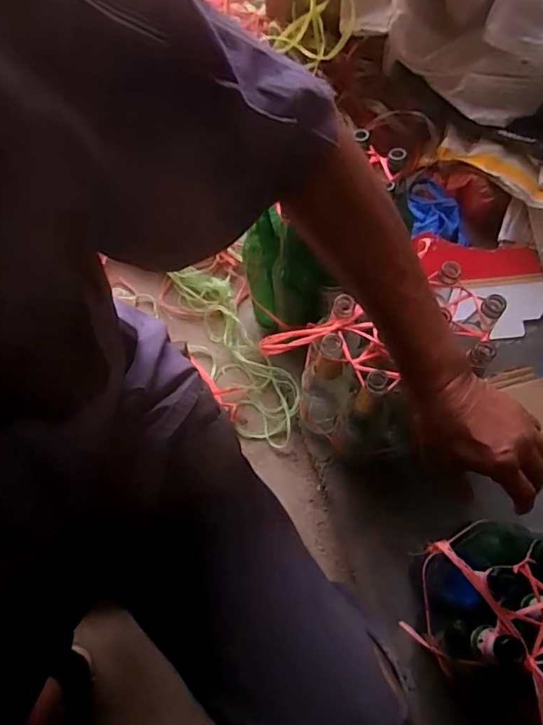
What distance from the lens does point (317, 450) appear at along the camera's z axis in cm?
79.7

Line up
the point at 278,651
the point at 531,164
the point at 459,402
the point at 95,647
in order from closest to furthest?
the point at 278,651 < the point at 459,402 < the point at 95,647 < the point at 531,164

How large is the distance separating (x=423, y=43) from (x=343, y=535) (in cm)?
81.0

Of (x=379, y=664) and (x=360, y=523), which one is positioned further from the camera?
(x=360, y=523)

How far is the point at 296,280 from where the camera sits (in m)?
0.766

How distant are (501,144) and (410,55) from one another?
0.709 ft

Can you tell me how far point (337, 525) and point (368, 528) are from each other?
0.049 meters

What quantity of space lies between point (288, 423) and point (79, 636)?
17.83 inches

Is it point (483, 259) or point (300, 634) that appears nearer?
point (300, 634)

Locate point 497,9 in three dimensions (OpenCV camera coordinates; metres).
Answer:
(0.341, -0.517, 0.773)

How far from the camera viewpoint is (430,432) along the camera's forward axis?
412 mm

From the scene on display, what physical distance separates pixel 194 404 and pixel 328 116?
0.789ft

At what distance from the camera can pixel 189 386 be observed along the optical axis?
44.5cm

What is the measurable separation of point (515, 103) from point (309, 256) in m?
0.454

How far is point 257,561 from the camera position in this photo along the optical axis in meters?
0.328

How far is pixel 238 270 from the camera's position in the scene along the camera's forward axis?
92.6cm

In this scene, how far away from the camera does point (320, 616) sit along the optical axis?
0.309 m

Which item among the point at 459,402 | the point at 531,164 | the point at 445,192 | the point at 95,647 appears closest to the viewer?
the point at 459,402

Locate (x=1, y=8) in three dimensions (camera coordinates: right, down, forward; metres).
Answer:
(-0.081, -0.106, 0.169)

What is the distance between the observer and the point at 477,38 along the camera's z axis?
807 mm

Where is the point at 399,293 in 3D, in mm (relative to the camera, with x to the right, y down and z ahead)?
(101, -50, 383)

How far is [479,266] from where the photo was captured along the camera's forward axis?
0.864 meters
